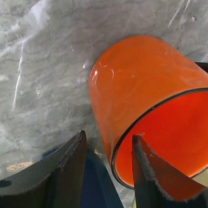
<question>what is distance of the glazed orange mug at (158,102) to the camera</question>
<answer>5.1 inches</answer>
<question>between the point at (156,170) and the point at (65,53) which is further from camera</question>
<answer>the point at (65,53)</answer>
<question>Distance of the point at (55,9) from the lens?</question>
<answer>6.7 inches</answer>
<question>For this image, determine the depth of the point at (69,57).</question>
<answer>7.6 inches</answer>
